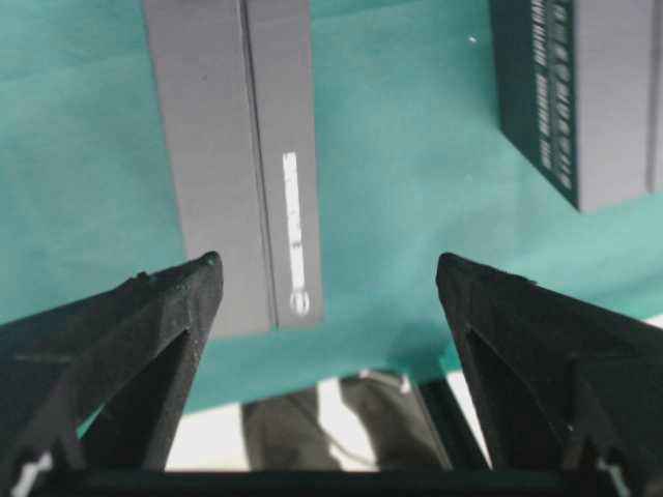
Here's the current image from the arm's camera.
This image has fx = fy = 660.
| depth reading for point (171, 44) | 0.210 meters. |
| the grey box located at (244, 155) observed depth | 0.234 meters. |
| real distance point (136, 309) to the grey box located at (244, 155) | 0.124 meters. |
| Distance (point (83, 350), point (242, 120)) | 0.142 meters. |
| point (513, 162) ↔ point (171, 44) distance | 0.227 meters. |
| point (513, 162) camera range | 0.373 meters. |
